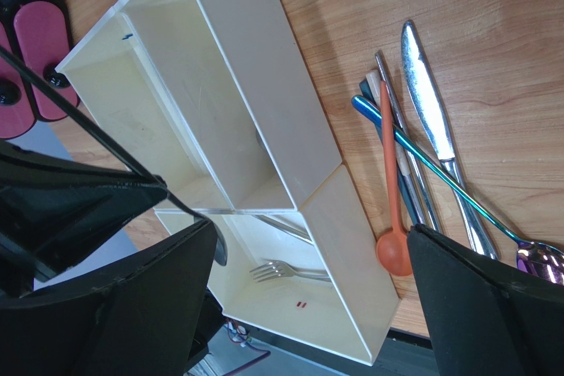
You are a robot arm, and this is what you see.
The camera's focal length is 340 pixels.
From the end effector fingertips to the blue-purple spoon located at (546, 262) it is 0.174 m.
From the end effector fingertips to the silver knife located at (432, 109) it is 0.123 m.
From the end effector fingertips to the orange spoon located at (390, 243) it is 0.166 m.
